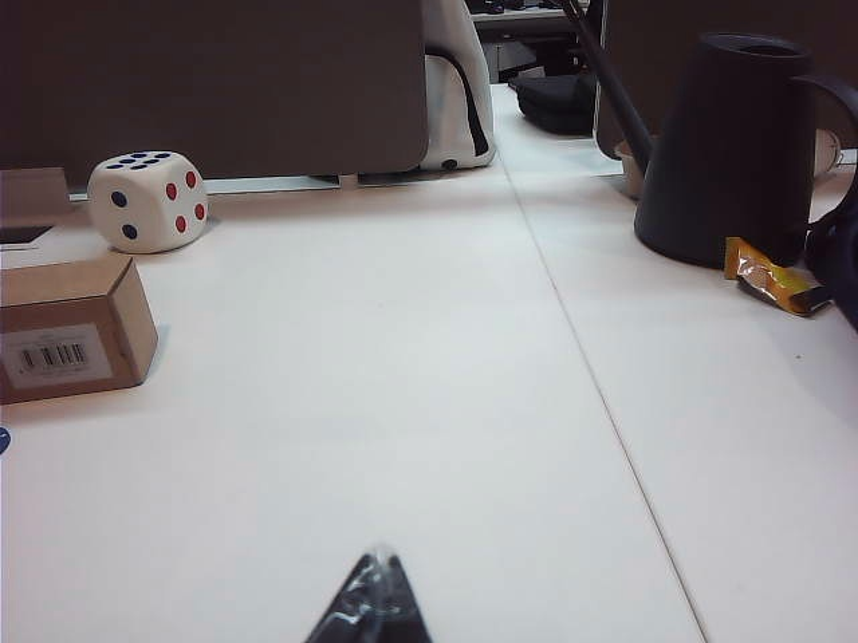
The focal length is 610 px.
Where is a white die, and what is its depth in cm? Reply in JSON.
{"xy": [148, 194], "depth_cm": 56.5}
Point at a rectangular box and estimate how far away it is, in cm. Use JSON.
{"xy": [78, 334], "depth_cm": 37.7}
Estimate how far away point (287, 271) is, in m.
0.55
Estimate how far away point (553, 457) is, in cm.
32.6
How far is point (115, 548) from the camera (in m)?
0.28
